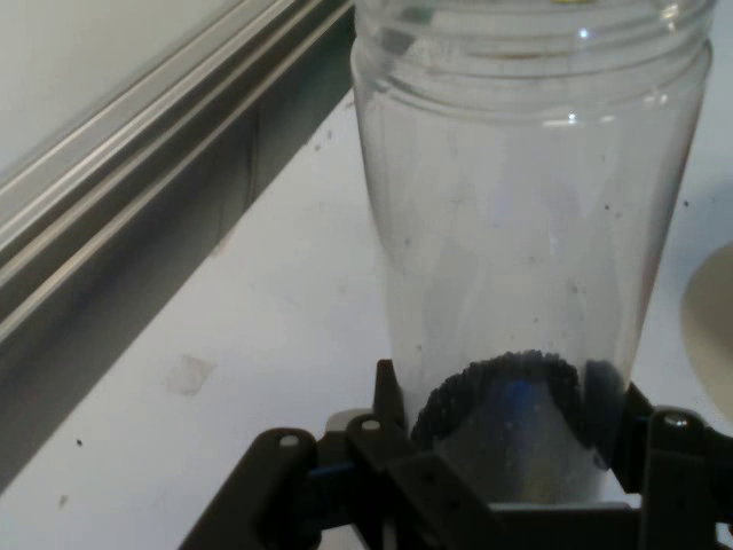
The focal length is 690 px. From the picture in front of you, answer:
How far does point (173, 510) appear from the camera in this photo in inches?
10.27

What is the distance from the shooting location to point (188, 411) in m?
0.29

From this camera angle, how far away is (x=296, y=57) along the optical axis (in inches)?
25.67

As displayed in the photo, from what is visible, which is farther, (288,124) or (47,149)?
(288,124)

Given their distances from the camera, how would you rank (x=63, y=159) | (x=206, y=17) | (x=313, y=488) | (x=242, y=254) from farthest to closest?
(x=206, y=17) → (x=63, y=159) → (x=242, y=254) → (x=313, y=488)

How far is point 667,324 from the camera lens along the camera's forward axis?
298mm

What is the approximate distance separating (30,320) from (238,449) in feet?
0.72

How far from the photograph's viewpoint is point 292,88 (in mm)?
768

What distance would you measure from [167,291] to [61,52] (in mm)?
231

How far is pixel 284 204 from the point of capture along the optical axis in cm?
39.4

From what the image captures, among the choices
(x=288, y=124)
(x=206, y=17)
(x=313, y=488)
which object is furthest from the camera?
(x=288, y=124)

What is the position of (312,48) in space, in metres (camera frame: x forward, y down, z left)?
(0.680, -0.221, 0.054)

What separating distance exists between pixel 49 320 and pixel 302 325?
0.22m

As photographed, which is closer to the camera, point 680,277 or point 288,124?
point 680,277

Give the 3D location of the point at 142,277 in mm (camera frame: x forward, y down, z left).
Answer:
(595, 3, 192)

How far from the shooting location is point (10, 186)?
447mm

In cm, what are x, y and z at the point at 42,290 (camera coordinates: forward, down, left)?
(43.3, 1.0, 20.1)

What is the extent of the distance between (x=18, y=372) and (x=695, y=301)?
1.313ft

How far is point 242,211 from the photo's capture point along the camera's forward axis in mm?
752

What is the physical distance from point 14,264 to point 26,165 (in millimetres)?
90

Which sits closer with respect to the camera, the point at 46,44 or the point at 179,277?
the point at 46,44

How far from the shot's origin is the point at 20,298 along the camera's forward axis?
418 mm

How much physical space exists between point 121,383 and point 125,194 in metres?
0.21
